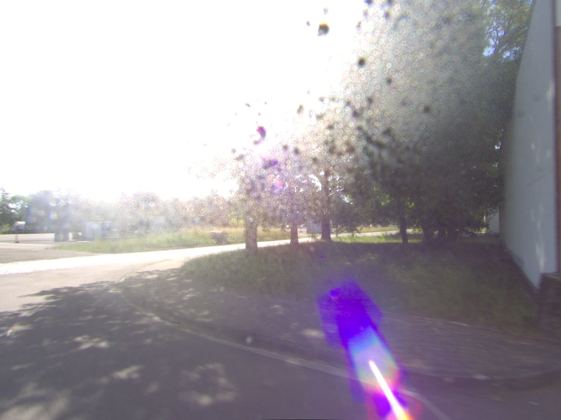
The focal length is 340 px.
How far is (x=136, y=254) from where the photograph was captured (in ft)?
65.0

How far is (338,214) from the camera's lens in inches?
932

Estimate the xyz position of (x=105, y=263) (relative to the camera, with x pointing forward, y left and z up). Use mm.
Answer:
(15253, 7524, -2213)

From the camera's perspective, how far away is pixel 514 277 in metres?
7.71

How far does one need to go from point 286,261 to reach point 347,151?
4018mm

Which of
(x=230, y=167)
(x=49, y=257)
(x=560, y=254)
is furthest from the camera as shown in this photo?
(x=49, y=257)

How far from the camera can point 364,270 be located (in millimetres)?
8702

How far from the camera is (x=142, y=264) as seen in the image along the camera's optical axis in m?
14.9

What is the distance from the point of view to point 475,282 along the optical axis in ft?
21.8

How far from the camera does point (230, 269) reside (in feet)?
29.5

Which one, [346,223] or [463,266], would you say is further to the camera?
[346,223]

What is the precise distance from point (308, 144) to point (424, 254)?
662cm

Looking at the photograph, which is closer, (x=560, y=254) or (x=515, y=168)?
(x=560, y=254)

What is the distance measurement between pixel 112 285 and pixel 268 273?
435 cm

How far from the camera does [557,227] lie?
4.83 meters

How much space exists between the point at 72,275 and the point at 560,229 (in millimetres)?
12856

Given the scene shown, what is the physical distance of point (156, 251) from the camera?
22.0m

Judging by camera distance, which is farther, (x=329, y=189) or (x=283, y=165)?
(x=329, y=189)

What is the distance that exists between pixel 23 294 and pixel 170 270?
3963 millimetres

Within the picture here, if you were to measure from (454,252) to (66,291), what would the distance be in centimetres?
1372

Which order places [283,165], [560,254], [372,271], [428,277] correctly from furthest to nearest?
1. [283,165]
2. [372,271]
3. [428,277]
4. [560,254]

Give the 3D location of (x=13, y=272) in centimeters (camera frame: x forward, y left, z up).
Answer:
(1229, 910, -207)

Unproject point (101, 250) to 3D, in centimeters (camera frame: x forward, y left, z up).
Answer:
(2257, 1136, -248)
